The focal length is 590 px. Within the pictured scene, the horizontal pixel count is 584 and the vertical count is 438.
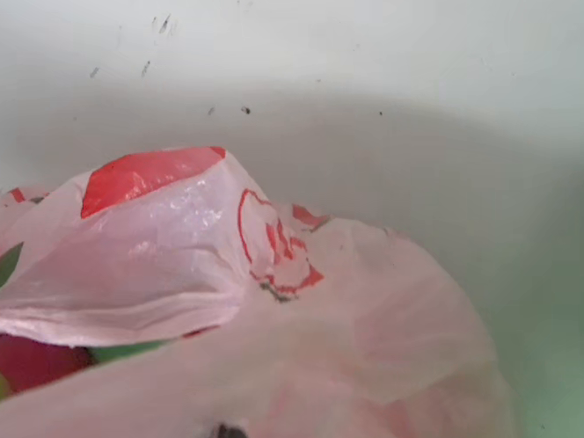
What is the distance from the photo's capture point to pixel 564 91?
360 mm

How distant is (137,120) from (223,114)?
2.38 inches

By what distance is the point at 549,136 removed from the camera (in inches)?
13.81

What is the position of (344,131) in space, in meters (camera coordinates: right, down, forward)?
(0.030, -0.052, 0.368)

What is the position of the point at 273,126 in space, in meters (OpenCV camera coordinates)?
(-0.013, -0.057, 0.375)

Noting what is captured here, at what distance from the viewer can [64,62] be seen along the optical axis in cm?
41.6

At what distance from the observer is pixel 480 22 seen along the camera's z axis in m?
0.383

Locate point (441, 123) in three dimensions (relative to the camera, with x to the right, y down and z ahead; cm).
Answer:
(8.6, -5.5, 36.2)

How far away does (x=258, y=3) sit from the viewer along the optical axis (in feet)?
1.349

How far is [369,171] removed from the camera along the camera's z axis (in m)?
0.357

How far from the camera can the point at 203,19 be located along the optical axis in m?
0.412

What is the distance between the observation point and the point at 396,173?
0.354 meters

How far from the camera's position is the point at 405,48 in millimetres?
382
